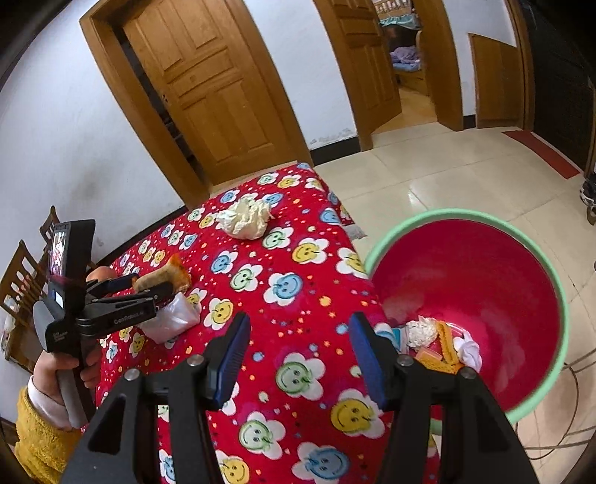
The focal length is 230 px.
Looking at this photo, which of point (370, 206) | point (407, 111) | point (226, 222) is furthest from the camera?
point (407, 111)

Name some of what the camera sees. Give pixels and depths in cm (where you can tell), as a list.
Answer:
- packet (164, 277): 24.5 cm
- green-rimmed bin (559, 298)
- red bin (484, 279): 24.6 cm

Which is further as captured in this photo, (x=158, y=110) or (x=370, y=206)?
(x=158, y=110)

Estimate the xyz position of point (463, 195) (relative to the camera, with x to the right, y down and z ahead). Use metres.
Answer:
(0.838, -0.321, 0.908)

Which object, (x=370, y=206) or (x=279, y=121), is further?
(x=279, y=121)

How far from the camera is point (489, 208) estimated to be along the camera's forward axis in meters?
0.802

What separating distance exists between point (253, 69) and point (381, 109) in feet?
3.721

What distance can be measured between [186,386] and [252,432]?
0.387ft

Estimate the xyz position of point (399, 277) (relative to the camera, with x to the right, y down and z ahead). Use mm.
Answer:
(131, 24, 275)

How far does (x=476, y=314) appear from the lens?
11.75 inches

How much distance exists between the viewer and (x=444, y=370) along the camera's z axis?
0.280 m

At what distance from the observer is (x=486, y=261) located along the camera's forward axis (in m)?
0.229

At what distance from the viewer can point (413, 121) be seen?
1.581 meters

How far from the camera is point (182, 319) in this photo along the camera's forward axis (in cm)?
21.2

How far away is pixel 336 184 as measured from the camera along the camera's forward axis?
1271 millimetres

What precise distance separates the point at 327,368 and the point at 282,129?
160.9 centimetres

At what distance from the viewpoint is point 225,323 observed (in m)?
0.209

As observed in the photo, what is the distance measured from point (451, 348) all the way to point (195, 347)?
1.277 ft
